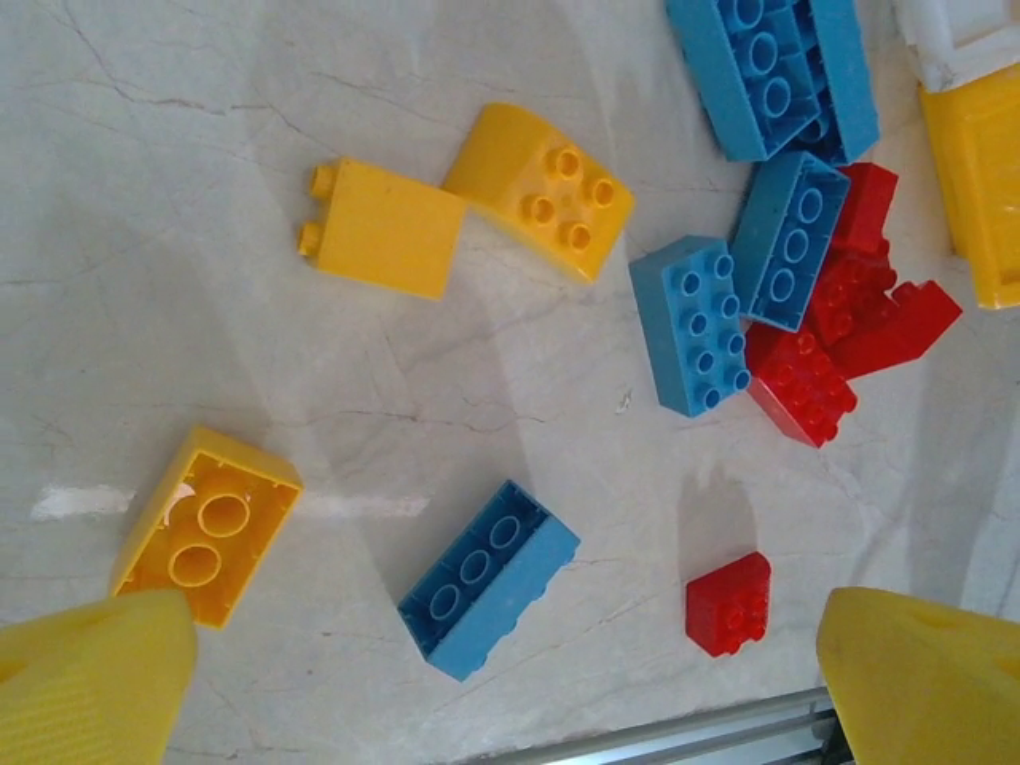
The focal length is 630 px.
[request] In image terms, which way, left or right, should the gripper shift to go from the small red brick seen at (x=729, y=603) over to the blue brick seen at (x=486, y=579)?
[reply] left
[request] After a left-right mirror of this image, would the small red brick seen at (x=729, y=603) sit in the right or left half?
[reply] left
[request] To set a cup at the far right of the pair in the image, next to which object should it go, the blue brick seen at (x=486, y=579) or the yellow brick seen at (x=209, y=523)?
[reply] the blue brick
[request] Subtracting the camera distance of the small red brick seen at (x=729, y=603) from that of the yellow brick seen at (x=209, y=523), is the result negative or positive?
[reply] negative
